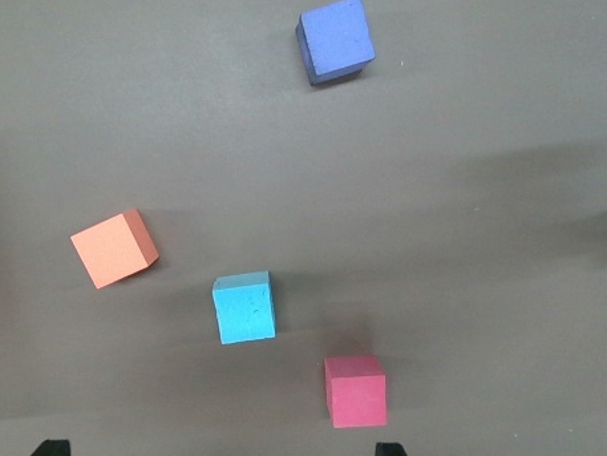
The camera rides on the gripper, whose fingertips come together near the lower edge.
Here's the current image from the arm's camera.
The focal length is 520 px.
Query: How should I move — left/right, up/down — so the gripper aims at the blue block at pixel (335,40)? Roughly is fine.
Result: right: 0.08 meters, up: 0.24 meters
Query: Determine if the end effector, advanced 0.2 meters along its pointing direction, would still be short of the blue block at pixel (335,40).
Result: yes
